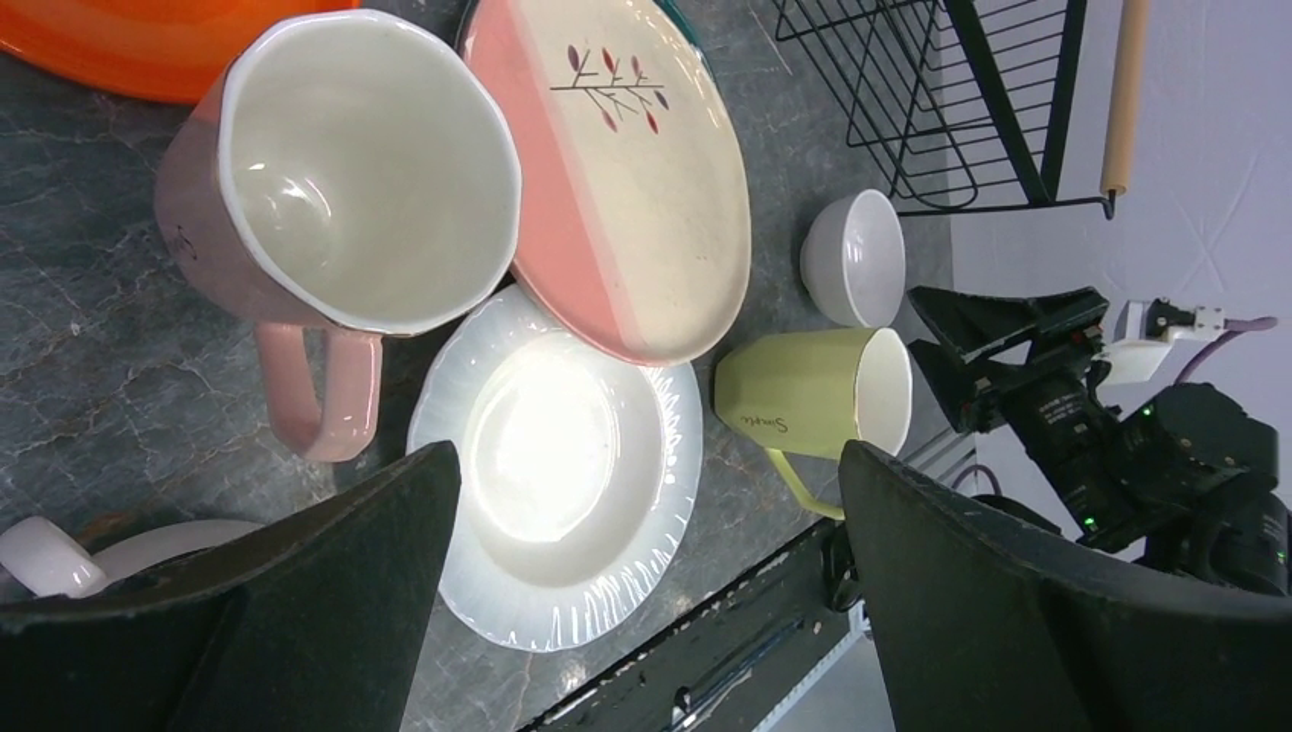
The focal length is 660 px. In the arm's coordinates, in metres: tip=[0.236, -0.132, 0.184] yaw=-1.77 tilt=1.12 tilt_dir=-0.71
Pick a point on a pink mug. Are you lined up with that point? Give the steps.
Pink mug: pixel (338, 176)
Where the gripper would land if it went straight down: (346, 421)
Offset right in the image ~ -0.015 m
Offset up in the image ~ 0.092 m
Image right, in the arm's axes = (cos(yaw), sin(yaw)) = (cos(-1.77), sin(-1.77)) = (-0.198, -0.980)
Image up, in the arm's axes = (-sin(yaw), cos(yaw)) = (0.980, -0.198)
Move = offset right * image right + offset up * image up = -0.015 * (-0.198, -0.980) + 0.092 * (0.980, -0.198) = (0.093, -0.004) m
New position = tip + move = (0.236, -0.132) + (0.093, -0.004) = (0.329, -0.136) m
Length of the move = sqrt(0.093**2 + (-0.004)**2) = 0.093 m
Lined up (within 0.02 m)? 0.093 >= 0.02, so no
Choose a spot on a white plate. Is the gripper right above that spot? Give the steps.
White plate: pixel (567, 423)
Where the gripper would land if it went straight down: (346, 421)
Offset right in the image ~ 0.110 m
Offset up in the image ~ -0.005 m
Image right, in the arm's axes = (cos(yaw), sin(yaw)) = (cos(-1.77), sin(-1.77)) = (-0.198, -0.980)
Image up, in the arm's axes = (-sin(yaw), cos(yaw)) = (0.980, -0.198)
Move = offset right * image right + offset up * image up = 0.110 * (-0.198, -0.980) + (-0.005) * (0.980, -0.198) = (-0.027, -0.107) m
New position = tip + move = (0.236, -0.132) + (-0.027, -0.107) = (0.209, -0.239) m
Length of the move = sqrt((-0.027)**2 + (-0.107)**2) = 0.110 m
Lined up (within 0.02 m)? 0.110 >= 0.02, so no
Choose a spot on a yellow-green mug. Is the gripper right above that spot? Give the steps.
Yellow-green mug: pixel (809, 388)
Where the gripper would land if it went straight down: (346, 421)
Offset right in the image ~ 0.233 m
Offset up in the image ~ 0.011 m
Image right, in the arm's axes = (cos(yaw), sin(yaw)) = (cos(-1.77), sin(-1.77)) = (-0.198, -0.980)
Image up, in the arm's axes = (-sin(yaw), cos(yaw)) = (0.980, -0.198)
Move = offset right * image right + offset up * image up = 0.233 * (-0.198, -0.980) + 0.011 * (0.980, -0.198) = (-0.035, -0.231) m
New position = tip + move = (0.236, -0.132) + (-0.035, -0.231) = (0.201, -0.363) m
Length of the move = sqrt((-0.035)**2 + (-0.231)**2) = 0.234 m
Lined up (within 0.02 m)? 0.234 >= 0.02, so no
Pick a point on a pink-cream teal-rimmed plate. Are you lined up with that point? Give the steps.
Pink-cream teal-rimmed plate: pixel (590, 67)
Where the gripper would land if it went straight down: (346, 421)
Offset right in the image ~ 0.106 m
Offset up in the image ~ 0.173 m
Image right, in the arm's axes = (cos(yaw), sin(yaw)) = (cos(-1.77), sin(-1.77)) = (-0.198, -0.980)
Image up, in the arm's axes = (-sin(yaw), cos(yaw)) = (0.980, -0.198)
Move = offset right * image right + offset up * image up = 0.106 * (-0.198, -0.980) + 0.173 * (0.980, -0.198) = (0.149, -0.138) m
New position = tip + move = (0.236, -0.132) + (0.149, -0.138) = (0.385, -0.270) m
Length of the move = sqrt(0.149**2 + (-0.138)**2) = 0.203 m
Lined up (within 0.02 m)? 0.203 >= 0.02, so no
